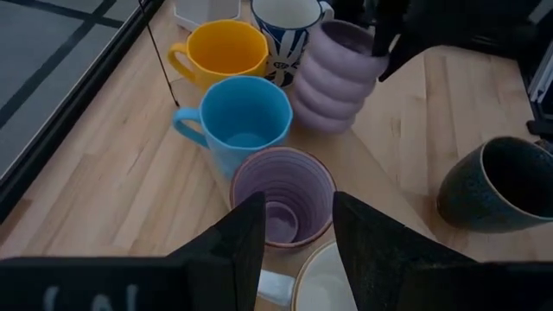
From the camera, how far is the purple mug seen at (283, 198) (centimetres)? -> 30.4 centimetres.
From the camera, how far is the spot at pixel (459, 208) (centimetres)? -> 33.9 centimetres.
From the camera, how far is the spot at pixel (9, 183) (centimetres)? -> 33.6 centimetres.
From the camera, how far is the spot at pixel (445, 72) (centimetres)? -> 54.4 centimetres.
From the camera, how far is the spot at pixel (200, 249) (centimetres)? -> 6.3 centimetres.
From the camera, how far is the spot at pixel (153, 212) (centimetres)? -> 35.3 centimetres.
